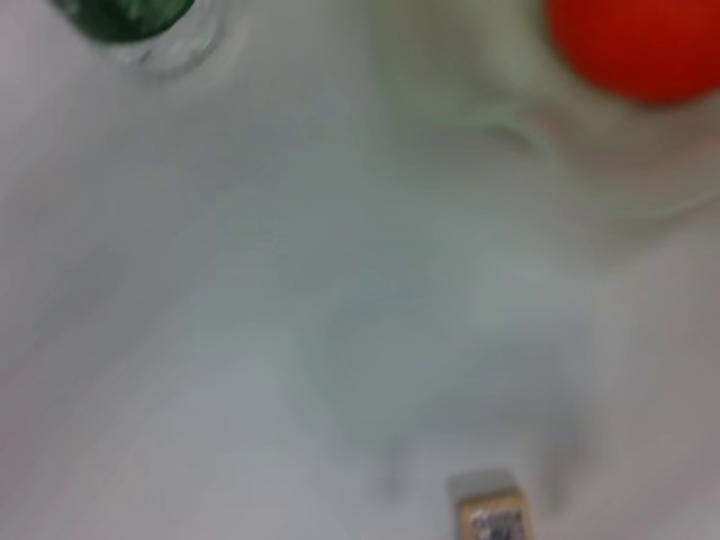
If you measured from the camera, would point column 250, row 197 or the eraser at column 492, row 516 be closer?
the eraser at column 492, row 516
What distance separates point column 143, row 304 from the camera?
26.0 centimeters
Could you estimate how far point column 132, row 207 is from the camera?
26.9 centimeters
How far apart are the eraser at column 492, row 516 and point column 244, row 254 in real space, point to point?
12.8 centimeters
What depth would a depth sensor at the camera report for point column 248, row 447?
24.4 centimeters
